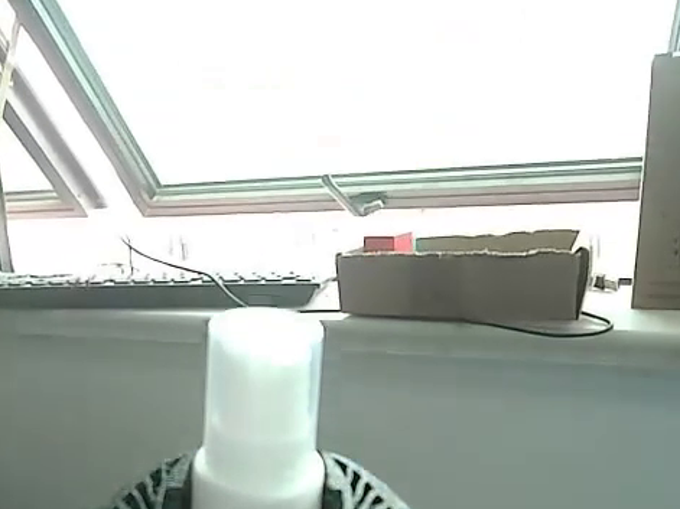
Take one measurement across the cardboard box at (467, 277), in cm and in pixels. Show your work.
Physical span ≈ 17.7 cm
Edges: (338, 282), (588, 274)
Span in the image = √((588 - 338)² + (282 - 274)²) = 250 px
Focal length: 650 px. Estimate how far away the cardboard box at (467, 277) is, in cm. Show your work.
Distance = focal length × physical span / span in the image = 650 × 17.7 / 250 = 46.0 cm
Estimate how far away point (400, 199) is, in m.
0.89
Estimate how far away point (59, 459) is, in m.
0.73
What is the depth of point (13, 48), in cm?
90.6
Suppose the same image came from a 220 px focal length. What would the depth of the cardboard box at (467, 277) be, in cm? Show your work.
Distance = focal length × physical span / span in the image = 220 × 17.7 / 250 = 15.6 cm
